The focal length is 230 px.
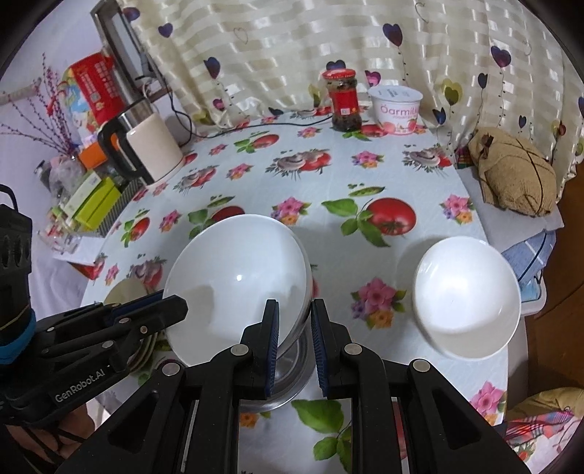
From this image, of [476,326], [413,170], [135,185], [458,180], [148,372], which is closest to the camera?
[476,326]

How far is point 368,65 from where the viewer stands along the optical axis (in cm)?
38.7

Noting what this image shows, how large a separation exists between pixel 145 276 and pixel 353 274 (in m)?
0.33

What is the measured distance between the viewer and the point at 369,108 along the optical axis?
0.48m

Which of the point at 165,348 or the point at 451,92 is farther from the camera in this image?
the point at 451,92

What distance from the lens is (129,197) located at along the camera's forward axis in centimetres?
53.5

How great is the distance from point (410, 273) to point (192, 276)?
216 millimetres

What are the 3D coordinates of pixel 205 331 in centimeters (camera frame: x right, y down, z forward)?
(-6.5, 6.3, 15.2)

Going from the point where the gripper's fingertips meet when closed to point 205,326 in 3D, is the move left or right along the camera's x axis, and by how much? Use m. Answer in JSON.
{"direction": "left", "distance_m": 0.067}

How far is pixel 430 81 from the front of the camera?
30.6 centimetres

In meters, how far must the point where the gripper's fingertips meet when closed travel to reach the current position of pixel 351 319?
0.11

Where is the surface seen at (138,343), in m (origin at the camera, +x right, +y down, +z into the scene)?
(-0.092, 0.058, 0.103)

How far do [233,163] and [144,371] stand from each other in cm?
42.6

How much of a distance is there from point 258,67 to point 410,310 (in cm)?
57.8

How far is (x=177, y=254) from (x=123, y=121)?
39.2 centimetres

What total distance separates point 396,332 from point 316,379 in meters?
0.09

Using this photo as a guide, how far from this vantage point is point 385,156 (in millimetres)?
346

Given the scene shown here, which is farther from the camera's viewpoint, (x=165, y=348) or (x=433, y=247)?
(x=165, y=348)

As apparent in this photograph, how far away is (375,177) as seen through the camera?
1.047 ft

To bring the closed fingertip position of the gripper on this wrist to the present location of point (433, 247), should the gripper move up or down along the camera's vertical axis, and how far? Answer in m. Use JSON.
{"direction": "up", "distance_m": 0.037}

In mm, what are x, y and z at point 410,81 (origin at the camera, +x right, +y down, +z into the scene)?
(287, -399, 371)

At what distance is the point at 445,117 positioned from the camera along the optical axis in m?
0.37

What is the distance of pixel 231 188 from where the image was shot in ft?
1.29

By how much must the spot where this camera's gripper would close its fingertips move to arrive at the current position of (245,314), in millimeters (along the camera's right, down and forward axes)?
(-37, 16, 39)

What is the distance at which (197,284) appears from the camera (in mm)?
167

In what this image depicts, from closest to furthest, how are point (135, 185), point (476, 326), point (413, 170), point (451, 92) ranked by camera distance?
point (476, 326), point (413, 170), point (451, 92), point (135, 185)

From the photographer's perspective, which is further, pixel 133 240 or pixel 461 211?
pixel 133 240
